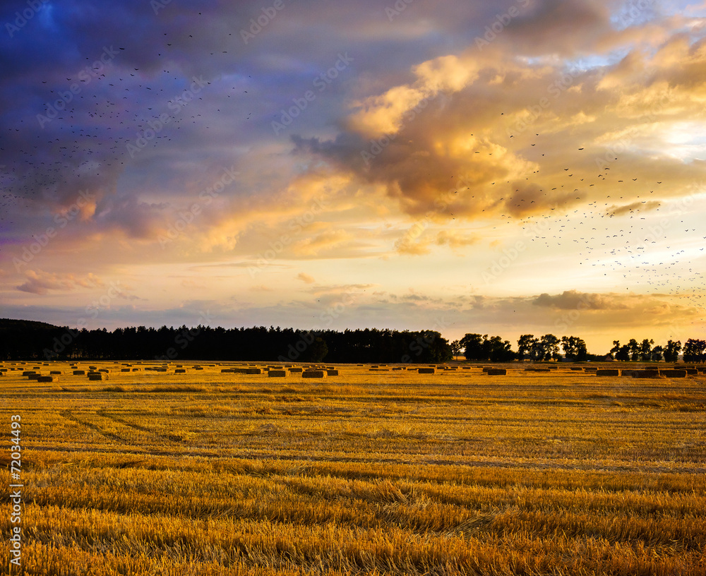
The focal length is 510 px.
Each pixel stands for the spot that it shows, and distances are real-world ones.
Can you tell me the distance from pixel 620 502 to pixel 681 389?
38.4 meters

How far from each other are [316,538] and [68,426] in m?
17.2

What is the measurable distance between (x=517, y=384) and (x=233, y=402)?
27041 mm

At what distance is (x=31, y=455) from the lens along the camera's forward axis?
12.3 m

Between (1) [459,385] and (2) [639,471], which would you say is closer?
(2) [639,471]

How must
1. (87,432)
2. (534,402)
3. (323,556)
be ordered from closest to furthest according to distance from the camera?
(323,556)
(87,432)
(534,402)

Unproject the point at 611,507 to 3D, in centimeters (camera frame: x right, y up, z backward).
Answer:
(416, -353, -817)

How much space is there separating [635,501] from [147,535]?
755 centimetres

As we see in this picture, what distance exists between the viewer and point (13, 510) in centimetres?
770

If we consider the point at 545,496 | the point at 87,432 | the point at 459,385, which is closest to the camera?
the point at 545,496

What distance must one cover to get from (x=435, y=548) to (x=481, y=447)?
10633 mm

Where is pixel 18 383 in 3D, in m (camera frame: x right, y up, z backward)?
(-28.70, -8.20, -43.59)

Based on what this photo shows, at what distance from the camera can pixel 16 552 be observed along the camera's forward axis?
5750 millimetres

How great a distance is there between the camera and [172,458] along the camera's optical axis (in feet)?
41.6

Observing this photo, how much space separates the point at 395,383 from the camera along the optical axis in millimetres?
45719

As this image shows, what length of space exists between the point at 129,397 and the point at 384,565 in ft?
98.4

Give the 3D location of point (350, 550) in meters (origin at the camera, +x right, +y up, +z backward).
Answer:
(-0.03, -3.06, -5.93)

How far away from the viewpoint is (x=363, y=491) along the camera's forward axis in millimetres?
8898

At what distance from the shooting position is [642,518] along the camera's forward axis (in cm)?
754

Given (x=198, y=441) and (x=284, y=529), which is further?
(x=198, y=441)

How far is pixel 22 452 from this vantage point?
12797 mm

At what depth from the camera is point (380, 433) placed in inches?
733

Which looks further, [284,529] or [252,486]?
[252,486]
